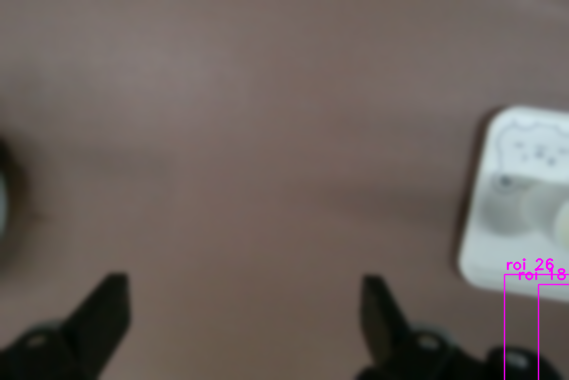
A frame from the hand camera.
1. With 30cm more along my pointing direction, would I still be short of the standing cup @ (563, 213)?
no
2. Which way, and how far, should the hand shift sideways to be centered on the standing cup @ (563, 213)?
For the standing cup @ (563, 213): 30.1cm to the right.
